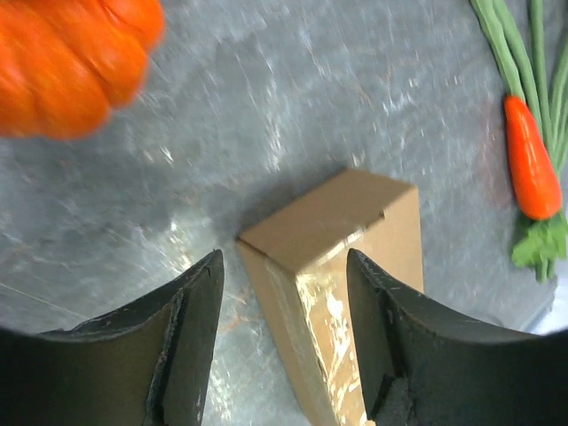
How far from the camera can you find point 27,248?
133mm

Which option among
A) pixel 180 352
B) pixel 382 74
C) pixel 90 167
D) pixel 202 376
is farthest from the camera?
pixel 382 74

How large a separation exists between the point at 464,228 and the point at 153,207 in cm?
31.9

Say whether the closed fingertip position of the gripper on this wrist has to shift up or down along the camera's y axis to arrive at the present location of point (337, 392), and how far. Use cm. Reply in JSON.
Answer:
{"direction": "down", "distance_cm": 8.3}

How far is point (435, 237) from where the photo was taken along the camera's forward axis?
32.9cm

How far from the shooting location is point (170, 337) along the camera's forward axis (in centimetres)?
8.1

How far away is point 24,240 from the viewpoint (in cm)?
13.2

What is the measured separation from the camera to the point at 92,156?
13.8 centimetres

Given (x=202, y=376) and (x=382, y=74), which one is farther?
(x=382, y=74)

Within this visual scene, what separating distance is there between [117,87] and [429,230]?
0.943ft

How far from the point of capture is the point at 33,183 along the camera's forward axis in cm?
12.9

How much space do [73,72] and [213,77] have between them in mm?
81

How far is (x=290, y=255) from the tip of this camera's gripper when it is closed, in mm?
16

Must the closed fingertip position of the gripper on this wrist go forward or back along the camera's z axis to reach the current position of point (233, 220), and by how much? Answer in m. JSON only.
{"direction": "forward", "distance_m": 0.038}

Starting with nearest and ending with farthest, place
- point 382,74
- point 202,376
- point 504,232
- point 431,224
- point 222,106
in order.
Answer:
point 202,376 < point 222,106 < point 382,74 < point 431,224 < point 504,232

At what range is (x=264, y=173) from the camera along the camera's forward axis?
7.53 inches

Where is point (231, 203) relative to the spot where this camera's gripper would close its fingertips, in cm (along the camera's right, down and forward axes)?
(-2.8, -2.5, 3.4)

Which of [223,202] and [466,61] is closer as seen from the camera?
[223,202]

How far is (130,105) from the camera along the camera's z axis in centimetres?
14.2

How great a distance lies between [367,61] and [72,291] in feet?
0.665

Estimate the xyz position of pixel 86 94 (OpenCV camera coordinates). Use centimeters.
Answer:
(-5.3, -3.1, 9.1)

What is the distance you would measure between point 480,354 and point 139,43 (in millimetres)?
108

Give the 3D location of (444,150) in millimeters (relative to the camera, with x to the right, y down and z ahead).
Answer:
(132, -54, 296)

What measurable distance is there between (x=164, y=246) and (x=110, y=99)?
0.279ft

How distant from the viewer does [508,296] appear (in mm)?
519

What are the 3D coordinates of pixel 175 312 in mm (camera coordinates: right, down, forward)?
(-28, 24, 85)

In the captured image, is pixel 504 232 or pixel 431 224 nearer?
pixel 431 224
